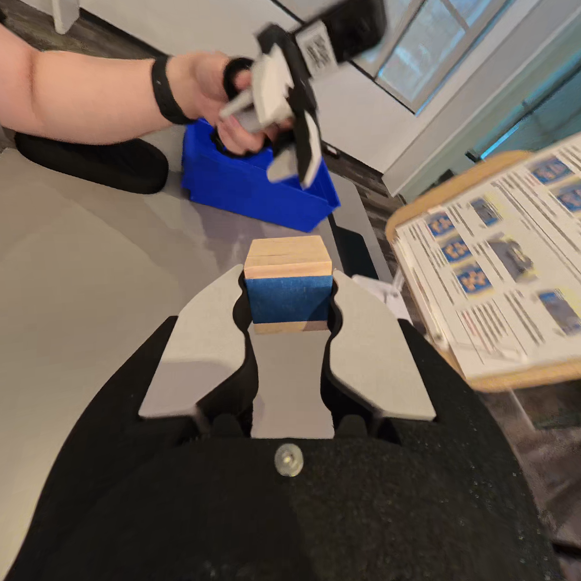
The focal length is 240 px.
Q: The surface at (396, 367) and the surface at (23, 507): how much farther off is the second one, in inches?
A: roughly 4.7 inches
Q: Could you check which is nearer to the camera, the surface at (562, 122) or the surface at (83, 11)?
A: the surface at (83, 11)
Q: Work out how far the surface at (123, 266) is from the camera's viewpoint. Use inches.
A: roughly 12.9 inches
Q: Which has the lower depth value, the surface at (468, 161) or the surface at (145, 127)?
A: the surface at (145, 127)
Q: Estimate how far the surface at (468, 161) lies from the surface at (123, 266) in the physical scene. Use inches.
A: roughly 181.4 inches
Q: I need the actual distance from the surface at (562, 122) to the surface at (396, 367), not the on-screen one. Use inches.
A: roughly 212.0 inches
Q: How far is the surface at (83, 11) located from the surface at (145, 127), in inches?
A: roughly 112.5 inches
